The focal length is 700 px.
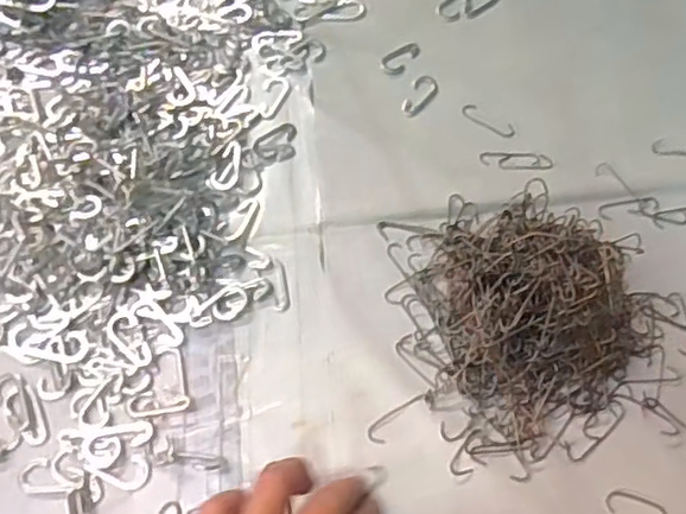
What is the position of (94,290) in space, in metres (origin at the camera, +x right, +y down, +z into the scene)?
(-0.146, 0.021, 0.445)

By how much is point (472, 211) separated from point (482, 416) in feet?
0.446

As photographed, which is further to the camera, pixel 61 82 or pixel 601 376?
pixel 61 82

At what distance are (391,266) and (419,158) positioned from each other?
87mm

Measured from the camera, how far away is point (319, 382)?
414 millimetres

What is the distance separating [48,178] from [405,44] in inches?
10.38

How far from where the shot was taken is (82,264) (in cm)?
44.5

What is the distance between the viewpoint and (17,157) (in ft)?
1.650

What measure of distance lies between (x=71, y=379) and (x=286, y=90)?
0.794 feet

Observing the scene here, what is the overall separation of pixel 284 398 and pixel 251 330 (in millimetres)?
48

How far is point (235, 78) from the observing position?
52.7 centimetres

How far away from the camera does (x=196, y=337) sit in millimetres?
431

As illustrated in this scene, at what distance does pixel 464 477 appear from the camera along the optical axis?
37.9 centimetres

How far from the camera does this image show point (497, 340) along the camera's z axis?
0.392 m

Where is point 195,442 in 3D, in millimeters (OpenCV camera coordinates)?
(-80, 104, 401)

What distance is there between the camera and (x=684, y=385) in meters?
0.395

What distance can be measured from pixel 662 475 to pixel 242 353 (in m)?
0.255

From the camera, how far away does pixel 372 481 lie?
38.3 cm

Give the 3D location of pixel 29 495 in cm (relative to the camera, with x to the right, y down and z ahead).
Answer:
(-16.5, 12.8, 39.7)

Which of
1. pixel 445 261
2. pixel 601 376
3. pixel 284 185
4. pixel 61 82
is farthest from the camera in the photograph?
pixel 61 82

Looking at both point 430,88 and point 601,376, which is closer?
point 601,376

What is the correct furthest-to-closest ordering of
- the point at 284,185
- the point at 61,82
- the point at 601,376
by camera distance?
the point at 61,82
the point at 284,185
the point at 601,376

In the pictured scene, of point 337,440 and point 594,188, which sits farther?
point 594,188
